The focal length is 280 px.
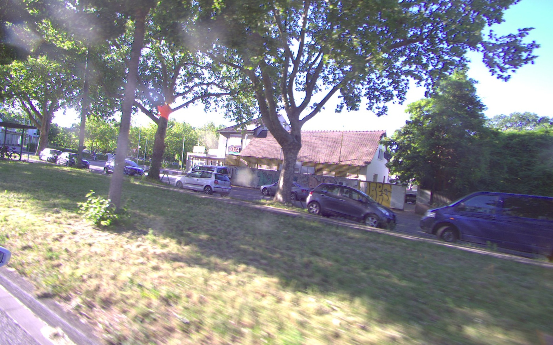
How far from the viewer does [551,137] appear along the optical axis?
19.3 m

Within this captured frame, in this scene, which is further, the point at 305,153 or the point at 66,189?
the point at 305,153

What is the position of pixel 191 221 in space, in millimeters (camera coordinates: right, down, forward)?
(-2130, 992, 7063)

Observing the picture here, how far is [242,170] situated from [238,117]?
26.8 ft

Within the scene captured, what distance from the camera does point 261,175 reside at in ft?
96.2

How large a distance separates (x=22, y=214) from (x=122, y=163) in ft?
8.06

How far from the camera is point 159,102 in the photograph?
2394cm

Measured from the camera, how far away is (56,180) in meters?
12.3

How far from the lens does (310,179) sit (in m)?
26.2

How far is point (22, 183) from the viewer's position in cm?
1033

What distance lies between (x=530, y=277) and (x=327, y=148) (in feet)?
79.8

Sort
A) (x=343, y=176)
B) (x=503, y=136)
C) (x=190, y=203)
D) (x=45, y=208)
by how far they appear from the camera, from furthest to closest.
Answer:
(x=343, y=176), (x=503, y=136), (x=190, y=203), (x=45, y=208)

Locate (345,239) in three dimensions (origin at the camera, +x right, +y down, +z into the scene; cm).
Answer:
(160, 136, 671)

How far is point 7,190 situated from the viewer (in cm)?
843

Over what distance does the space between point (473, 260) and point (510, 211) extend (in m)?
4.24

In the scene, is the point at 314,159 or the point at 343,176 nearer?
the point at 343,176

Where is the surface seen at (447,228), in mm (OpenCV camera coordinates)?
(5685, 1567, 9535)

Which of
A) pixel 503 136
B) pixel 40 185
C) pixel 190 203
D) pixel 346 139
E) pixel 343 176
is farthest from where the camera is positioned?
pixel 346 139

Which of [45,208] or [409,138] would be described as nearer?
[45,208]

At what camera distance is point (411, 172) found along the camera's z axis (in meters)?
19.4

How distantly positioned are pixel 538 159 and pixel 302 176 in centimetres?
1699

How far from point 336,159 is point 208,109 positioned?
1265 cm

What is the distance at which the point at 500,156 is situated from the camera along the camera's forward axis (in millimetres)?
18734
